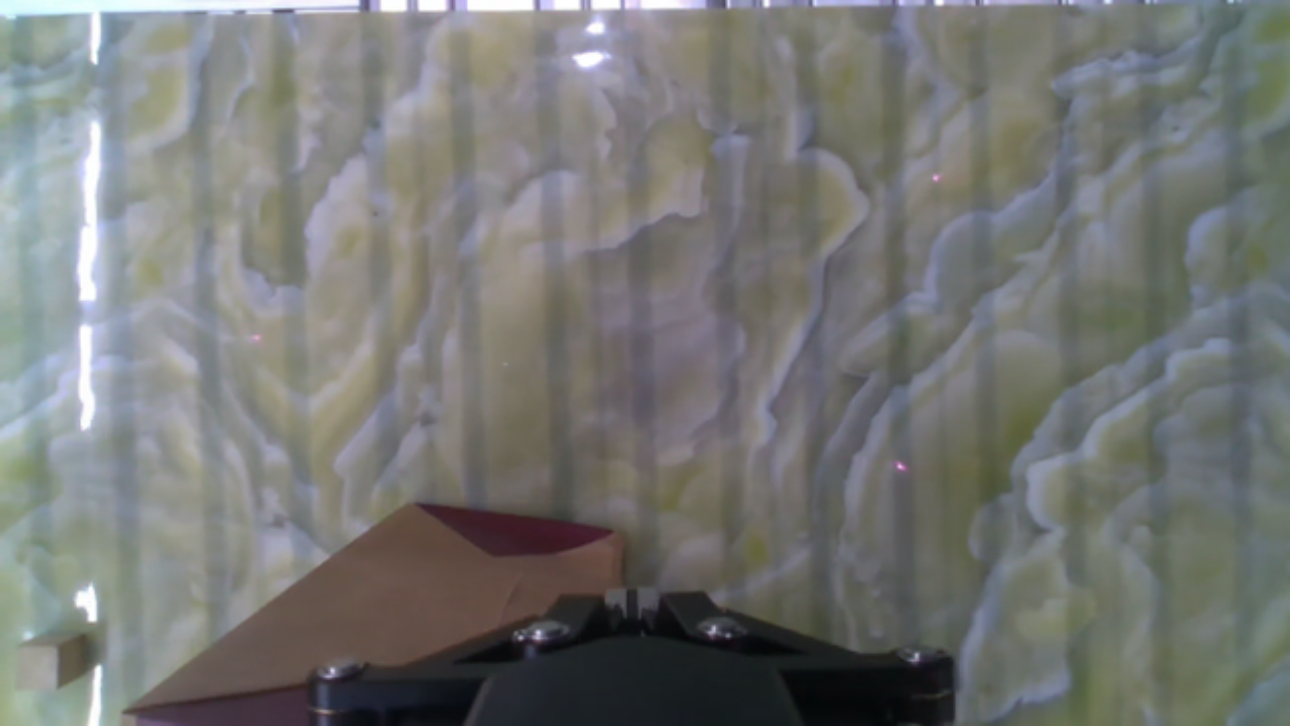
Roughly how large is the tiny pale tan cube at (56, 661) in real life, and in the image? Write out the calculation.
Actual span ≈ 3.3 cm
Endpoints: (17, 661), (89, 661)
Span in the image = 89 - 17 = 72 px
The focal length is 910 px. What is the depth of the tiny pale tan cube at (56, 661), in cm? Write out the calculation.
Depth = focal length * actual span / span in the image = 910 * 3.3 / 72 = 41.7 cm
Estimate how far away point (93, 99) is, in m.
0.418
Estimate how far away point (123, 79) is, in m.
0.418
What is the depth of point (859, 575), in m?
0.427
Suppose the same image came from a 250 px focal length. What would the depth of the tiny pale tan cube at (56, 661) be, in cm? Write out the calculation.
Depth = focal length * actual span / span in the image = 250 * 3.3 / 72 = 11.5 cm
